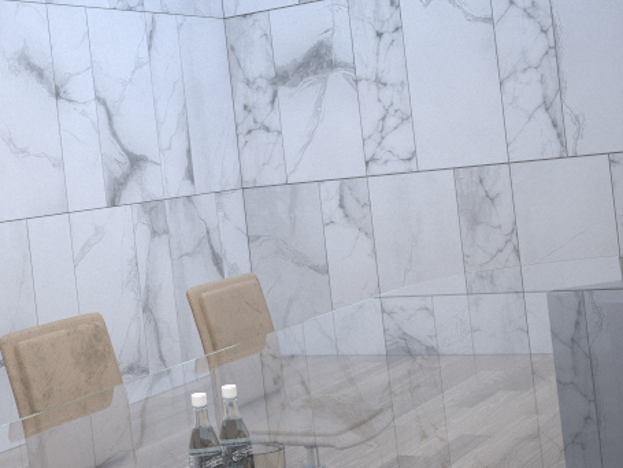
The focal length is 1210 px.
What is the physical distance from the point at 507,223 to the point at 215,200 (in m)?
2.01

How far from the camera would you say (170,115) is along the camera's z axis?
26.6ft

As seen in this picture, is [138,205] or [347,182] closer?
[138,205]

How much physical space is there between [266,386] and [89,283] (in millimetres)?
4184

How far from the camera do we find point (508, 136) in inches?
310

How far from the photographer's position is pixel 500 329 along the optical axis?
12.5 feet

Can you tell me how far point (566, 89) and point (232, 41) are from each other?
2454 mm

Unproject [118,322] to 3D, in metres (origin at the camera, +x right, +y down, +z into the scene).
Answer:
(-1.19, 0.54, 7.46)

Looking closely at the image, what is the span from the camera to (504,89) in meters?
7.87

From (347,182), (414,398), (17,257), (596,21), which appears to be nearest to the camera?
(414,398)

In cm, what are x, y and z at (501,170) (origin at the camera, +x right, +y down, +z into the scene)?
(121, -41, 793)

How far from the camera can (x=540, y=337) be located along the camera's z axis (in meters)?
3.60

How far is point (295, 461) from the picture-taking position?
240 cm

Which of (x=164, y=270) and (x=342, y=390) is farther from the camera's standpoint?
(x=164, y=270)

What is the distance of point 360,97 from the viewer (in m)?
8.33

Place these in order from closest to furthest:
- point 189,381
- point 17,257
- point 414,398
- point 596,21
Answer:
point 414,398 < point 189,381 < point 17,257 < point 596,21

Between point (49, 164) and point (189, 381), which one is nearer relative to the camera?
point (189, 381)

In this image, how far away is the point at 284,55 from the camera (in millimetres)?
8577

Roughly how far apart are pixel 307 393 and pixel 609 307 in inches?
54.8

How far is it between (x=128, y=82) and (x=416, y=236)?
7.18 feet

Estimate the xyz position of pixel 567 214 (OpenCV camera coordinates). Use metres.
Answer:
(1.59, -0.13, 7.77)

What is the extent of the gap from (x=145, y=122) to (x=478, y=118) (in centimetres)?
216

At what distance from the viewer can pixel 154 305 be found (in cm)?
780
